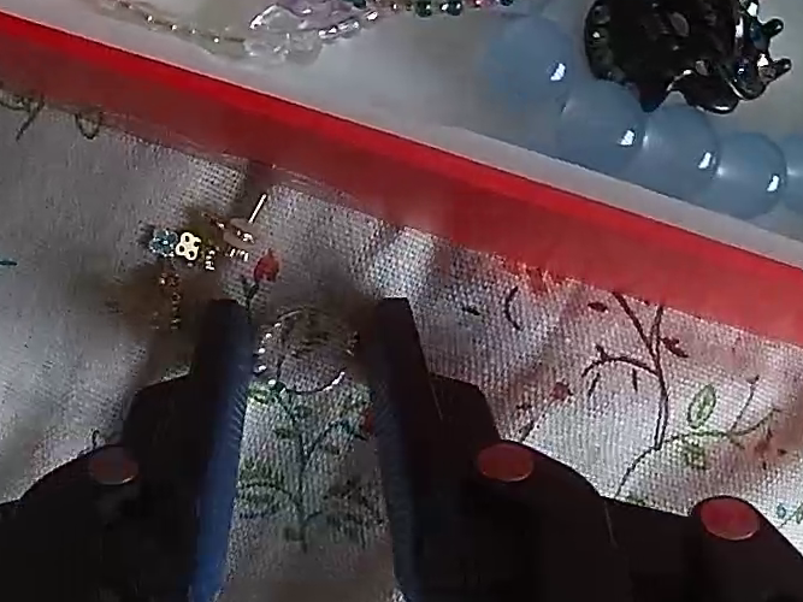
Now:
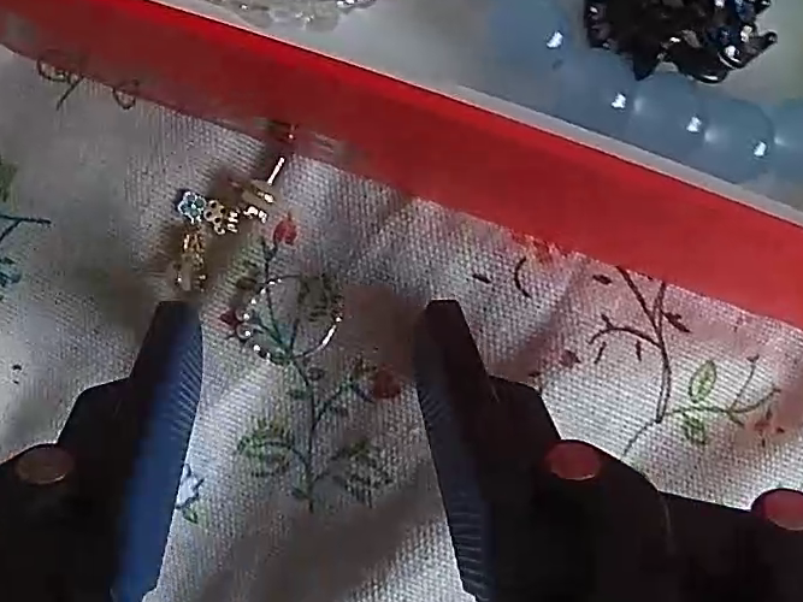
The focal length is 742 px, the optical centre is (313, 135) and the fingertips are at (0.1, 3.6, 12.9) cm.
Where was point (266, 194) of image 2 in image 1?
[245, 233]
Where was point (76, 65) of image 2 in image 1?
[35, 94]
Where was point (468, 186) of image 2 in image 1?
[460, 222]
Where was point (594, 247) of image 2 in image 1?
[589, 274]
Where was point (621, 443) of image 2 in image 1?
[618, 472]
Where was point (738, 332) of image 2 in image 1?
[736, 354]
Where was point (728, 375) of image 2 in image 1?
[728, 398]
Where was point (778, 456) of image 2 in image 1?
[778, 478]
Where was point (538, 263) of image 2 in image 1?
[531, 293]
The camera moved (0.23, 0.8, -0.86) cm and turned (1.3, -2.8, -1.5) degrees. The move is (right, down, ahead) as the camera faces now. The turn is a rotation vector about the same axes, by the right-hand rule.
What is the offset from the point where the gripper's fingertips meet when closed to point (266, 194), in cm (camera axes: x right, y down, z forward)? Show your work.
In image 1: (245, 233)
Lens distortion: small
Without the rotation = (245, 233) rotated by (-1.3, 2.8, 1.5) degrees = (279, 248)
Disparity in y = 248 - 194 = 54 px
Pixels from centre = 248 - 135 = 113 px
Depth = (focal length * move down - pixels from centre * move ahead) / disparity = (742 * 0.8 - 113 * (-0.86)) / 54 = (593.6 - (-97.18)) / 54 = 690.78 / 54 = 12.8 cm
Right of the camera = (x - centre x) * depth / focal length = (266 - 313) * 12.8 / 742 = -0.8 cm
Down from the camera = (y - centre y) * depth / focal length = (194 - 135) * 12.8 / 742 = 1.0 cm
From the fingertips = (right, down, depth) - fingertips = (-0.8, 1.0, 12.8) - (0.1, 3.6, 12.9) = (-0.9, -2.6, -0.1) cm
Between the fingers? no
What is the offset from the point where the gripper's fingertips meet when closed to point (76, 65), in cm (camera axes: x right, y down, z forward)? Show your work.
In image 1: (35, 94)
Lens distortion: small
Without the rotation = (35, 94) rotated by (-1.3, 2.8, 1.5) degrees = (77, 105)
Disparity in y = 105 - 65 = 40 px
Pixels from centre = 105 - 135 = -30 px
Depth = (focal length * move down - pixels from centre * move ahead) / disparity = (742 * 0.8 - (-30) * (-0.86)) / 40 = (593.6 - 25.8) / 40 = 567.8 / 40 = 14.2 cm
Right of the camera ≈ -4.7 cm
Down from the camera ≈ -1.4 cm
From the fingertips = (right, down, depth) - fingertips = (-4.7, -1.4, 14.2) - (0.1, 3.6, 12.9) = (-4.8, -5.0, 1.3) cm
Between the fingers? no
